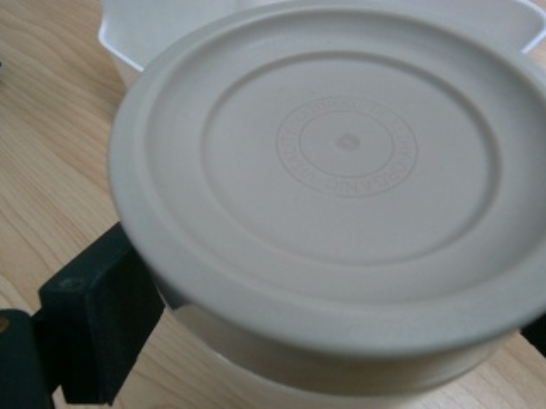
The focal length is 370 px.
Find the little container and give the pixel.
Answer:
[354, 195]

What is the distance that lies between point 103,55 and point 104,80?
0.037m

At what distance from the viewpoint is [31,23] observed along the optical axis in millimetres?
350

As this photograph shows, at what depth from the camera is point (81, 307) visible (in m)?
0.064

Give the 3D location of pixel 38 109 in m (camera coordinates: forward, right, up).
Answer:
(0.279, -0.170, 0.069)

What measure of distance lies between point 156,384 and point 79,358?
4.42 inches

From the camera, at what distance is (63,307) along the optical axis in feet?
0.213

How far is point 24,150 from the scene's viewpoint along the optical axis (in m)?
0.254

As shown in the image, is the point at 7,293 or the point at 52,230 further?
the point at 52,230

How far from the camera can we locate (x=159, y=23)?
27.6 cm

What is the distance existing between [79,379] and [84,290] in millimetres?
18

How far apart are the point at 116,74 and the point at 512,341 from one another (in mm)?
321

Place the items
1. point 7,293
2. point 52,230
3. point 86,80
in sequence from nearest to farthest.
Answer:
point 7,293
point 52,230
point 86,80

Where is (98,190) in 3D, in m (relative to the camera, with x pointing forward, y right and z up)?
(0.232, -0.106, 0.009)

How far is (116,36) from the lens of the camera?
0.251m

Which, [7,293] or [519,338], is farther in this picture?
[7,293]

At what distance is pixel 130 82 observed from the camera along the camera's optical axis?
24.4cm

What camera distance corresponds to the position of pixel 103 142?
257mm
